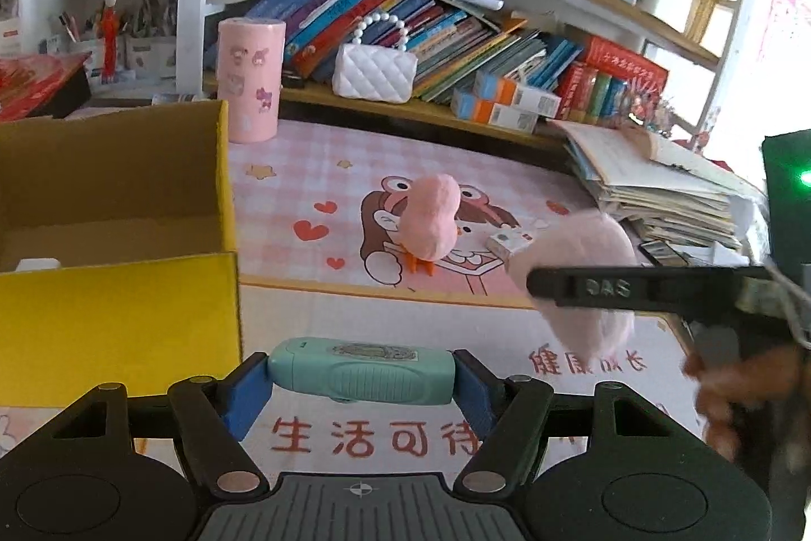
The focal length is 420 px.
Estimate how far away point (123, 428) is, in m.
0.070
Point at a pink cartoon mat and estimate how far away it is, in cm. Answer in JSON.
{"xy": [340, 185], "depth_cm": 48.5}
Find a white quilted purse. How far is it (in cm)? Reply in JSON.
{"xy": [374, 71], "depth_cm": 60.1}
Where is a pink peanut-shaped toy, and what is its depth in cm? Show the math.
Location: (432, 224)
Edges: (400, 214), (458, 230)
Apparent span = sqrt((458 - 400)**2 + (230 - 214)**2) = 60 px
Real span ~ 5.4 cm
Distance from the camera = focal length * real span / apparent span = 420 * 5.4 / 60 = 37.8 cm
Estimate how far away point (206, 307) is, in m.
0.192
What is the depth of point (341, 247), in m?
0.393
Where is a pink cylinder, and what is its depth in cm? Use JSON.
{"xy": [250, 78], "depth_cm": 47.9}
